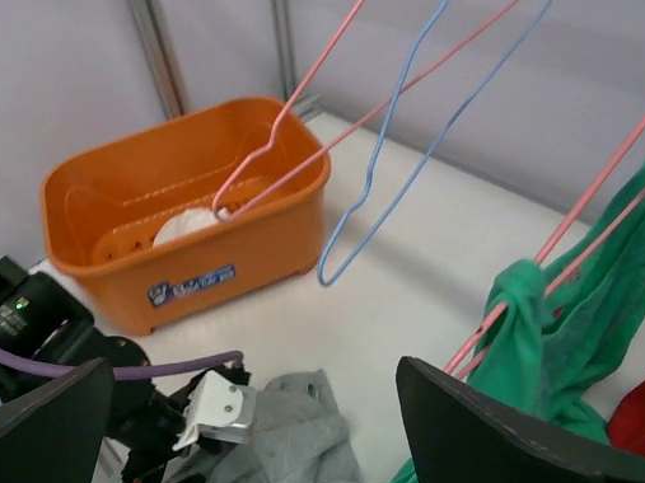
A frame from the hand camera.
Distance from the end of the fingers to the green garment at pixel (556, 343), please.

Approximately 358 millimeters

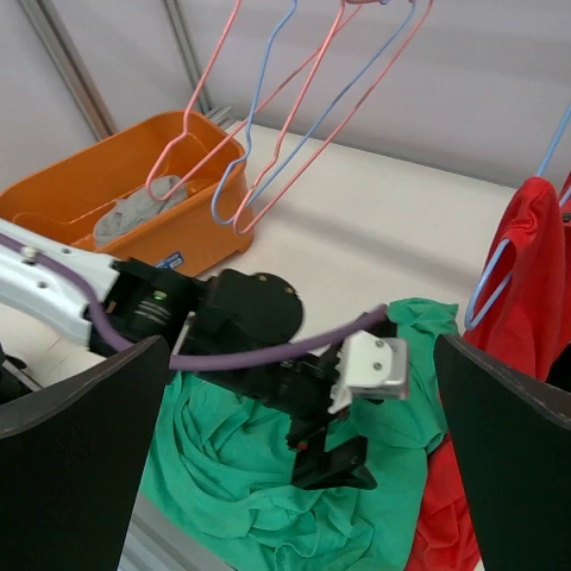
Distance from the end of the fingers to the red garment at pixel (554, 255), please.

Approximately 243 millimeters

